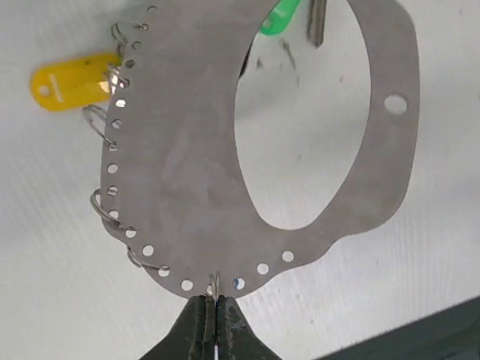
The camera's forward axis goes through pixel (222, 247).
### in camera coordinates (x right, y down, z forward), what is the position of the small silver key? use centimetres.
(4.6, -11.3, 23.9)

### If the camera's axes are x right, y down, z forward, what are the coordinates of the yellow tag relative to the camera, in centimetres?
(-7.4, -7.8, 22.7)

